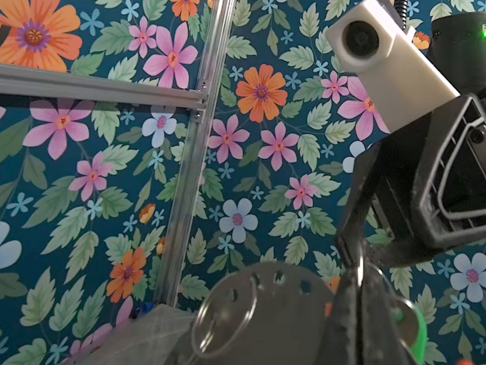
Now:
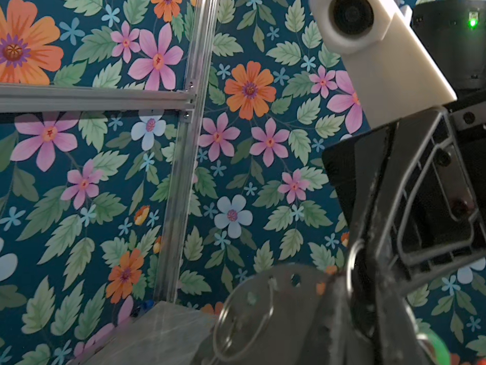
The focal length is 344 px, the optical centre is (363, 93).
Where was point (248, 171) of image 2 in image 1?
[256, 174]
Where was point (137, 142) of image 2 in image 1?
[147, 139]
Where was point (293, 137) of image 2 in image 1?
[302, 141]
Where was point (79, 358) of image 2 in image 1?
[75, 356]
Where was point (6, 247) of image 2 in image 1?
[11, 234]
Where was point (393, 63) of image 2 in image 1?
moved
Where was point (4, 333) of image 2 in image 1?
[3, 323]
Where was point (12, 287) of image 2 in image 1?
[13, 275]
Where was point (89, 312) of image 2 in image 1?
[89, 310]
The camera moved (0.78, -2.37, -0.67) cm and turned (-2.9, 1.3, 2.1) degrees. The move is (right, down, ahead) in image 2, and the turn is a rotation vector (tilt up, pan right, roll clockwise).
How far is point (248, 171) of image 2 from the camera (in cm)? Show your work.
Match in image 1: (256, 174)
Lens distortion: small, but non-square pixels can throw off triangulation
Depth ≈ 76.6 cm
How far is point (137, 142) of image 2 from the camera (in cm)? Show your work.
Match in image 1: (147, 139)
Lens distortion: small
Corrected for the turn = (147, 139) rotated by (2.9, -1.3, -2.1) degrees = (139, 130)
Disparity in y = 130 − 142 = -12 px
Pixels from centre = 130 − 93 = 37 px
Depth = (focal length × move down − pixels from centre × move ahead) ÷ disparity = (344 × (-2.37) − 37 × (-0.67)) ÷ (-12) = (-815.28 − (-24.79)) ÷ (-12) = -790.49 ÷ (-12) = 65.9 cm
